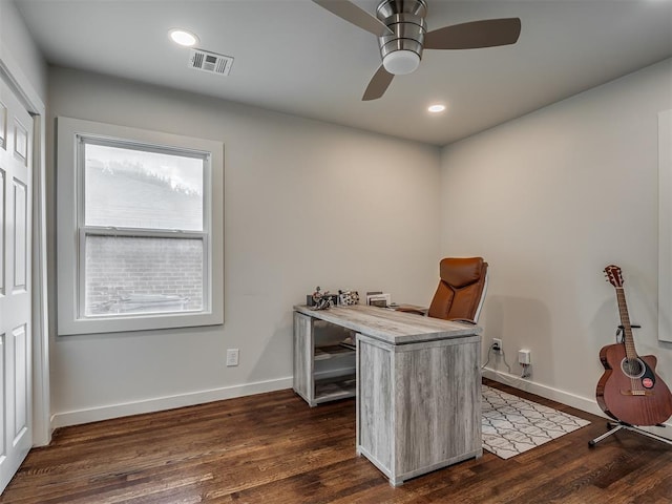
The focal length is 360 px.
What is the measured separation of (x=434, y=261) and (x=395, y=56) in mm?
2720

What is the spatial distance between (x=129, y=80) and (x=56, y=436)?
2.52 m

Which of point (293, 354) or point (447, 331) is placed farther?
point (293, 354)

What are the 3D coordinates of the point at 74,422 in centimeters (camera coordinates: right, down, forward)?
(-182, 119, 247)

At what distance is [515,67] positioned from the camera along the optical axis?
7.99 feet

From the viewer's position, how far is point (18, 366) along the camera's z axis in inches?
76.6

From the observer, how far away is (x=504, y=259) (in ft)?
11.2

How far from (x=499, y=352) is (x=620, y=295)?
1.31 metres

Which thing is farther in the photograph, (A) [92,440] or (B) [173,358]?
(B) [173,358]

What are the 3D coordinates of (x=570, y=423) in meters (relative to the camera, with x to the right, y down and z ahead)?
(1.66, 1.21, 2.52)

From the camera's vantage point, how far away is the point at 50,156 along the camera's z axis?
243cm

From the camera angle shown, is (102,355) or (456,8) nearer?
(456,8)

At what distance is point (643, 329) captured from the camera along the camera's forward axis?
243 centimetres

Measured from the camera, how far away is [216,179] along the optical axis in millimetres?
2943

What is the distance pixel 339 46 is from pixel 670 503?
2.96 metres

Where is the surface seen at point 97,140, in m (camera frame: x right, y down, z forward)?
(-1.75, -0.82, 2.61)

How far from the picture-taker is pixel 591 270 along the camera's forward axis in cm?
273

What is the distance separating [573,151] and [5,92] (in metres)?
3.71

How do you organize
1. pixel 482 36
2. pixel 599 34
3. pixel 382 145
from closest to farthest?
pixel 482 36 < pixel 599 34 < pixel 382 145

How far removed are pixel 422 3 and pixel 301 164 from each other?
177 cm

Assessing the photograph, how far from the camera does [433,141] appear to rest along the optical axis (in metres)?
3.97

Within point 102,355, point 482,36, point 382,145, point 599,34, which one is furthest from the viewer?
point 382,145

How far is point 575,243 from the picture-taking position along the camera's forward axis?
9.29 ft
